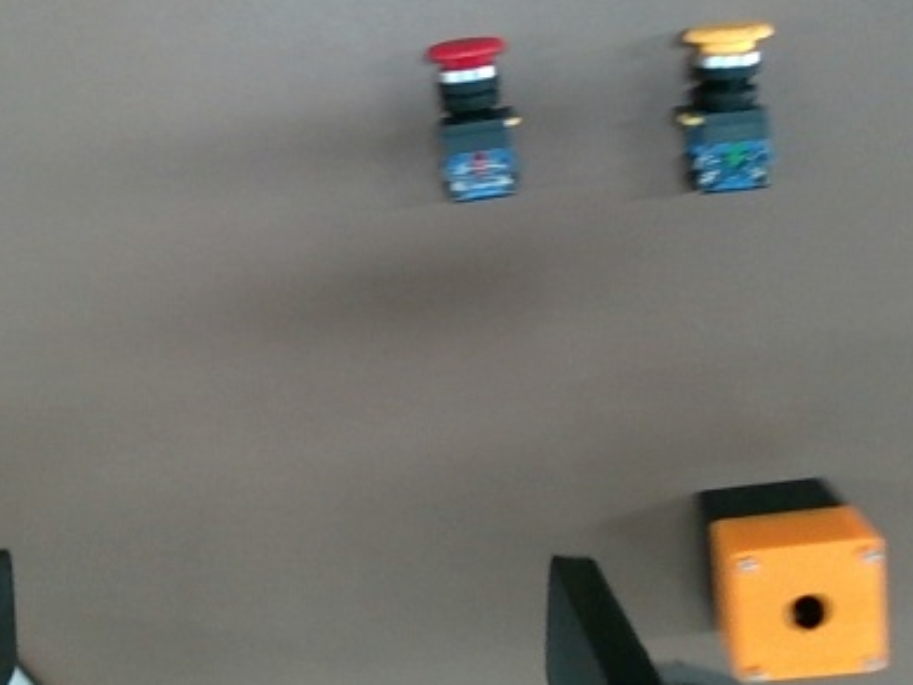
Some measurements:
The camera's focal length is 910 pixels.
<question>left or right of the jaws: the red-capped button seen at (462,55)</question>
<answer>Right.</answer>
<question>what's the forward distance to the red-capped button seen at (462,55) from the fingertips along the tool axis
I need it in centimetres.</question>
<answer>28.7 cm.</answer>
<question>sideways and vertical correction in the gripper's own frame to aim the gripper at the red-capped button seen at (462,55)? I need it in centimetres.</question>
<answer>6.7 cm right and 12.0 cm up.</answer>
